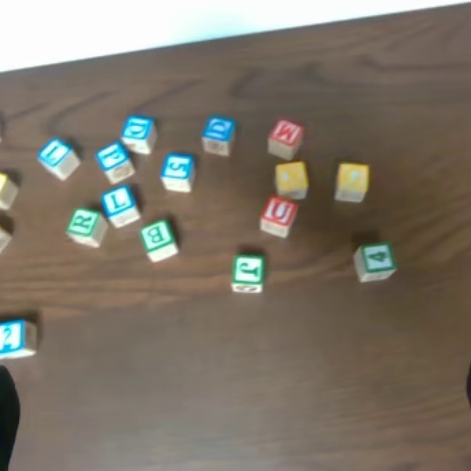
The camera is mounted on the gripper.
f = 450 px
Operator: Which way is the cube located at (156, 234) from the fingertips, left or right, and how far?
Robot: Just about 7.8cm to the left.
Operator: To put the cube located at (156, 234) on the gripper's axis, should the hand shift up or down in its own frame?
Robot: Move down.
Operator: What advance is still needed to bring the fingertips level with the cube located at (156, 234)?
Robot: Still 34.7cm.
